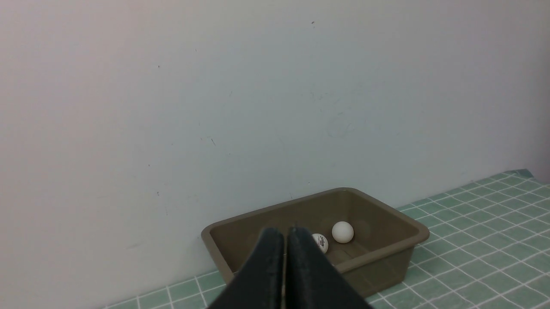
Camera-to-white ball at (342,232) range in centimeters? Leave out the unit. 71.5
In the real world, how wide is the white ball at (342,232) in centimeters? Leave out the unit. 3.9
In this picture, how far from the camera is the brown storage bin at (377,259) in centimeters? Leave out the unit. 53.1
